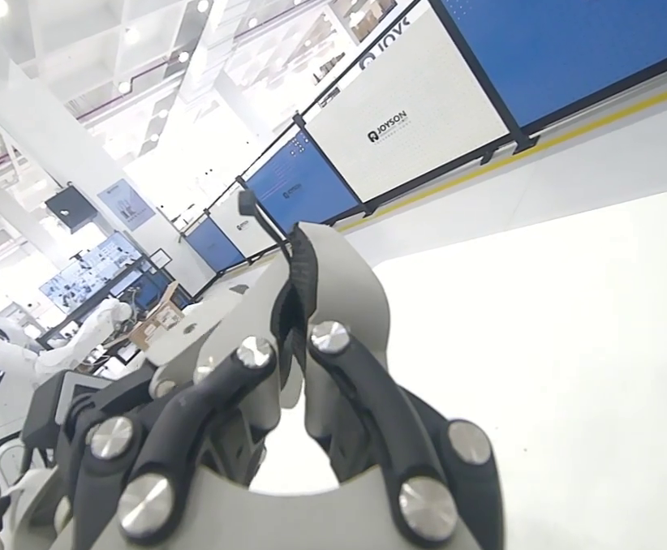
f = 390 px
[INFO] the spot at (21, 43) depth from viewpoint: 365.6 cm.
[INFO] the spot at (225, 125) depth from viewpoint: 593.0 cm.
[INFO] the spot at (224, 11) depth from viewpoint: 513.5 cm.
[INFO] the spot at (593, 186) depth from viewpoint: 160.9 cm.
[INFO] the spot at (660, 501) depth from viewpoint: 22.6 cm.
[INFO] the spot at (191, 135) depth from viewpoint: 582.0 cm.
